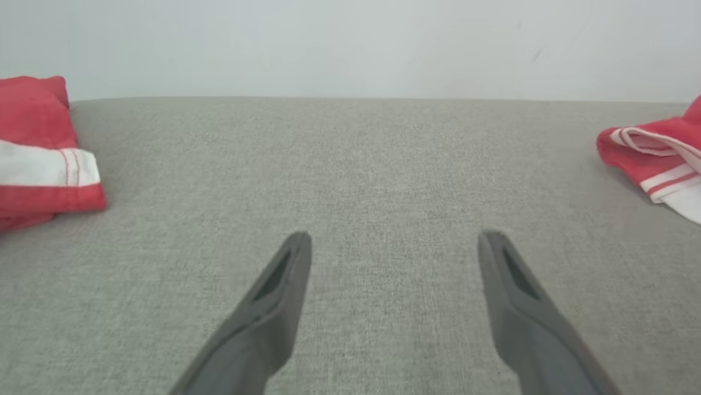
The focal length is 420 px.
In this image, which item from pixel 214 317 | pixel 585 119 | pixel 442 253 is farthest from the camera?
pixel 585 119

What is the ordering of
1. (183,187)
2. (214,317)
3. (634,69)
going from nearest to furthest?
(214,317)
(183,187)
(634,69)

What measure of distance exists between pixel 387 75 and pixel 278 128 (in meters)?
0.279

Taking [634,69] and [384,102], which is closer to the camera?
[384,102]

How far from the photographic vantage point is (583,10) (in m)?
0.521

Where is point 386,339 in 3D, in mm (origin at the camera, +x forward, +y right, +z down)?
(171, 15, 61)

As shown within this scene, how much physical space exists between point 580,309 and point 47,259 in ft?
0.875

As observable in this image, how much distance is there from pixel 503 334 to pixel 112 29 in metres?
0.623

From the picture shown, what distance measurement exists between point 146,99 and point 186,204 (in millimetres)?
215

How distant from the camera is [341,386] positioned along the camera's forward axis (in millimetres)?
156

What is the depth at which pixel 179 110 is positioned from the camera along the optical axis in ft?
1.252

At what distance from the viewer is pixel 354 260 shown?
20.7 centimetres

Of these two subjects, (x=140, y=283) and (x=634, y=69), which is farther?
(x=634, y=69)

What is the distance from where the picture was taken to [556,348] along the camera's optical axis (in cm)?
6.9

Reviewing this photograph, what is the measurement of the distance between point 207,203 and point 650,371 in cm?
24.1

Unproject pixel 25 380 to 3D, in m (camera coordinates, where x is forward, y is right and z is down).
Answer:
(0.168, -0.131, 0.074)

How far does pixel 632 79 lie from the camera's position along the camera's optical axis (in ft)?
1.836

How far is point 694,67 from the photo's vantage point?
0.547 metres

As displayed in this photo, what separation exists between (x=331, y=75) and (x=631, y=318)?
482 millimetres

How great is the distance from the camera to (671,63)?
1.792 feet

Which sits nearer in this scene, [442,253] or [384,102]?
[442,253]

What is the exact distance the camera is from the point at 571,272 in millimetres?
195

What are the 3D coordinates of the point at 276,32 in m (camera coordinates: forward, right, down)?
(0.549, -0.091, -0.208)
